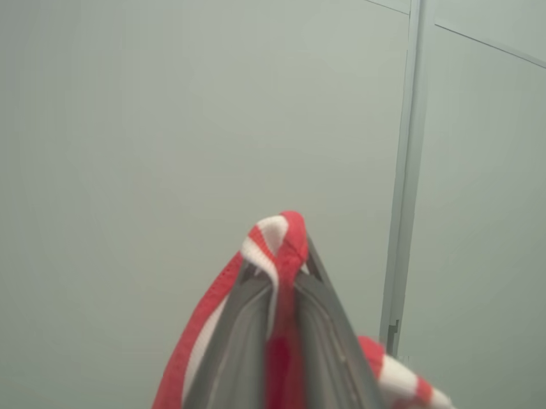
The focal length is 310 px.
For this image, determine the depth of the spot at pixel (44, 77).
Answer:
It's about 49.3 cm away.
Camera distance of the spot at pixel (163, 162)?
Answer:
That's 56.4 cm.
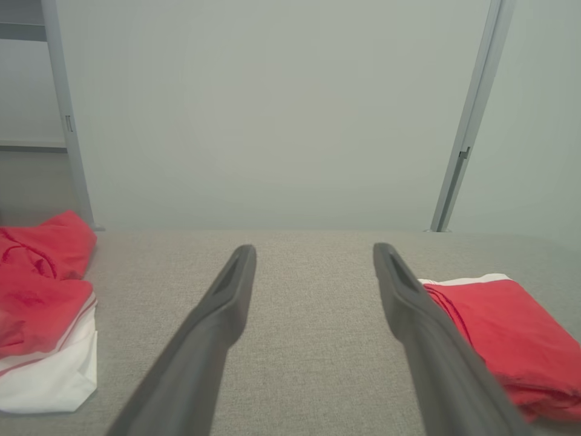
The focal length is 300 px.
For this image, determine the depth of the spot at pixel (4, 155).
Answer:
It's about 236.3 cm away.
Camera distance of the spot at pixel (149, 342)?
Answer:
That's 27.1 cm.
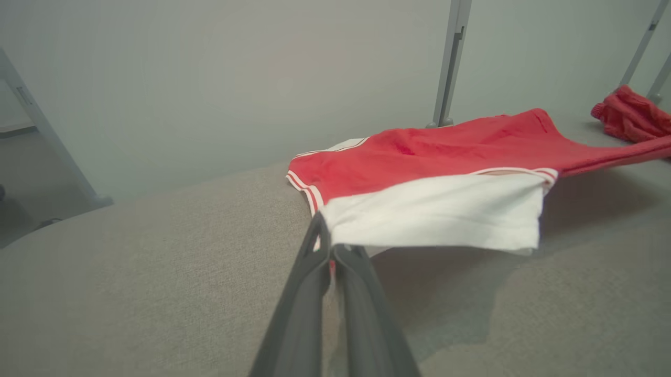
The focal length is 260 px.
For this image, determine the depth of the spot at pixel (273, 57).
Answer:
It's about 57.5 cm away.
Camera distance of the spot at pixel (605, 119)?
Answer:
That's 41.7 cm.
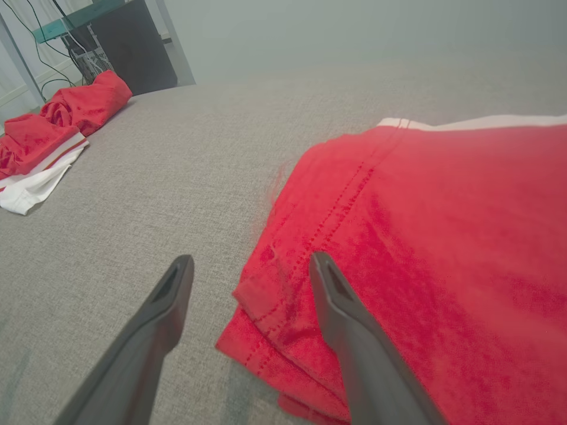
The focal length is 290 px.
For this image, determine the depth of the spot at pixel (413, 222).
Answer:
It's about 10.1 cm away.
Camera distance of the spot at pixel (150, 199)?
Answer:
That's 22.5 cm.
